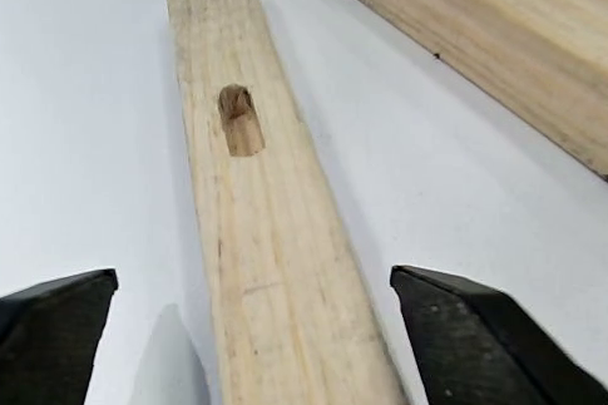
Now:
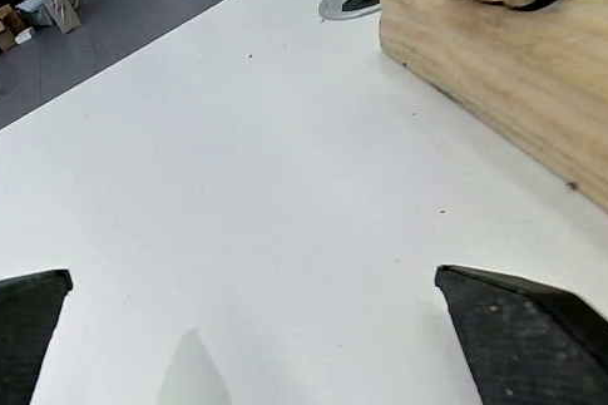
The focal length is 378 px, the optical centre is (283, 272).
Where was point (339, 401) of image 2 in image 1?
[168, 160]
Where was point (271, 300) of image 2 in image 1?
[146, 97]
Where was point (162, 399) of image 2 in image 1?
[50, 142]
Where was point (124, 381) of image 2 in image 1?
[25, 129]
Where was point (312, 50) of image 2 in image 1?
out of view
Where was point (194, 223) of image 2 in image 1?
[107, 34]
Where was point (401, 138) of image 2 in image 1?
[285, 9]
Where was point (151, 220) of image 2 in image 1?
[71, 23]
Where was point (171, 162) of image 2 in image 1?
out of view
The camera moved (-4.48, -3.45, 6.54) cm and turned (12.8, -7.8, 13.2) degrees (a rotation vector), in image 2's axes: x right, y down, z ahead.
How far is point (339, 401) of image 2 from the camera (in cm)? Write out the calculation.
In image 1: (168, 160)
Lens distortion: small
Without the rotation = (168, 160) rotated by (-12.8, 7.8, -13.2) degrees = (213, 270)
Parallax in y = 270 - 401 = -131 px
Pixels from centre = 270 - 272 = -2 px
Depth = (focal length · move down - pixels from centre · move ahead) / parallax = (378 · (-3.45) - (-2) · 6.54) / (-131) = (-1304.1 - (-13.08)) / (-131) = -1291.02 / (-131) = 9.9 cm
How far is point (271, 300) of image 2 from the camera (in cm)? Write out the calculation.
In image 1: (146, 97)
Lens distortion: small
Without the rotation = (146, 97) rotated by (-12.8, 7.8, -13.2) degrees = (185, 222)
Parallax in x = 185 - 271 = -86 px
Pixels from centre = 185 - 283 = -98 px
Depth = (focal length · move right - pixels from centre · move ahead) / parallax = (378 · (-4.48) - (-98) · 6.54) / (-86) = (-1693.44 - (-640.92)) / (-86) = -1052.52 / (-86) = 12.2 cm
